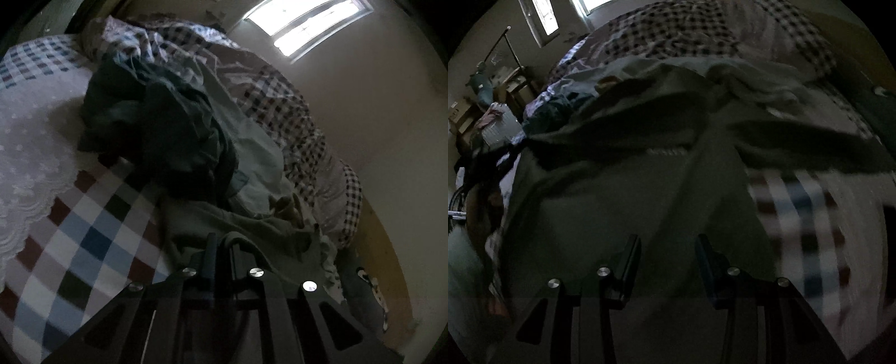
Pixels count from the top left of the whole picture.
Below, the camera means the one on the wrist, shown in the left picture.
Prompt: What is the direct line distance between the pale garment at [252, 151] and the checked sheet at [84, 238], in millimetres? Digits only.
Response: 393

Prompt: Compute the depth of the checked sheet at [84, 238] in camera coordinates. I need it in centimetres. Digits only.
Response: 10.9

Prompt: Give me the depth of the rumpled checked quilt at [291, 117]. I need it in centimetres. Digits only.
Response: 64.2

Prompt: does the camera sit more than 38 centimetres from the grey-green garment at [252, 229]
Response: No

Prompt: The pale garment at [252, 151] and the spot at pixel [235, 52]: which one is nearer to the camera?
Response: pale garment at [252, 151]

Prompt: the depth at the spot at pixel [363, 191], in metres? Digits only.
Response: 1.099

